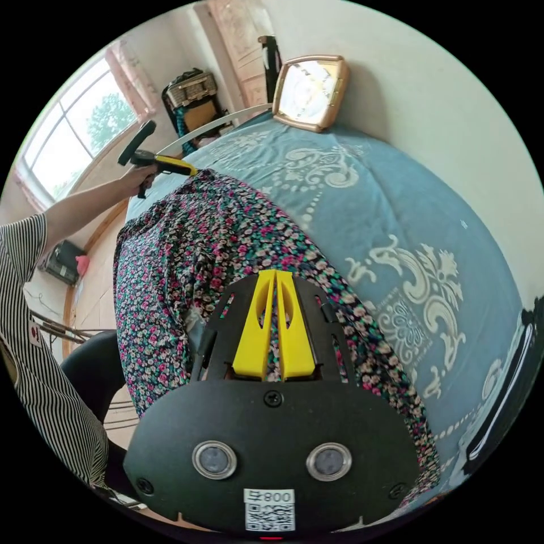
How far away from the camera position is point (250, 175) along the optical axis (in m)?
0.406

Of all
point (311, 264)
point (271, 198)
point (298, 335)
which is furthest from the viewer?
point (271, 198)

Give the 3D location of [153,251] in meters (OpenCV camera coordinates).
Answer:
(-0.305, -0.064, 0.331)

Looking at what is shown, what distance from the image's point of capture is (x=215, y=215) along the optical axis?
1.112 ft

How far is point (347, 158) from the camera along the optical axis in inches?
13.92

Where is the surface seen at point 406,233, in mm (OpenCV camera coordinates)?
(251, -84, 239)

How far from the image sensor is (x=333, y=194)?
0.313m

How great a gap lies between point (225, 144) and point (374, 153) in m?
0.623

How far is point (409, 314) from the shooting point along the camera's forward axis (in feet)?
0.637

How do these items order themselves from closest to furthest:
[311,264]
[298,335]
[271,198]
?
[298,335] → [311,264] → [271,198]

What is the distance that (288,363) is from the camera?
0.062 metres

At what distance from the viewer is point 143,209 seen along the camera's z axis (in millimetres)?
489

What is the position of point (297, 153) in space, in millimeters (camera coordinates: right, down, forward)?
(68, -383, 408)

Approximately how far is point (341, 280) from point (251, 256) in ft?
0.508

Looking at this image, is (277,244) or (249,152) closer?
(277,244)

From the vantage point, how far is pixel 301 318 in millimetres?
81

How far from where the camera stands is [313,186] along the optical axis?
33.5 centimetres

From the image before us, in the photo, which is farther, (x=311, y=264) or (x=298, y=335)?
(x=311, y=264)

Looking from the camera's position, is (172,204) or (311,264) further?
(172,204)

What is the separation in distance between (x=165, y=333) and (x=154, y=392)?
0.128 m

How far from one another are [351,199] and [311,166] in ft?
0.539

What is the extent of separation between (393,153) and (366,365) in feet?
1.925

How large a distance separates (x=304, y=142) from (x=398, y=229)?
0.441 metres
